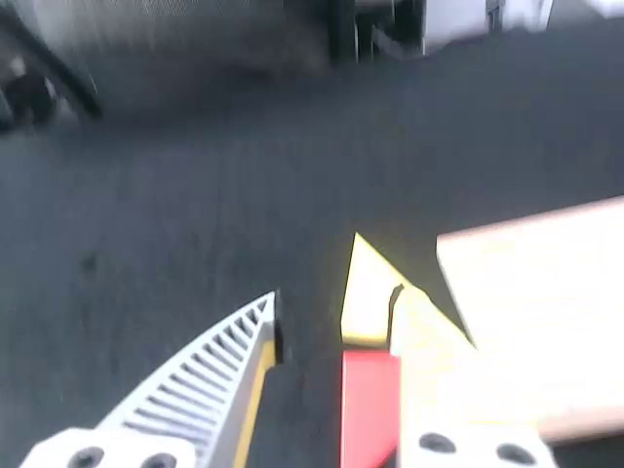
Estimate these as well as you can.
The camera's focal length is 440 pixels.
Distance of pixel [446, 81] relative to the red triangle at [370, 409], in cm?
about 31.8 centimeters
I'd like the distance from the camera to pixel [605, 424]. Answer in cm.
about 20.7 centimeters
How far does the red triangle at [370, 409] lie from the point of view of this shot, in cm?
about 21.4 centimeters
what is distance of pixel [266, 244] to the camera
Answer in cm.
about 32.8 centimeters
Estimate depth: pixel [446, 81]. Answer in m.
about 0.416 meters
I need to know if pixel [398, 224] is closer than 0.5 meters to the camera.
yep
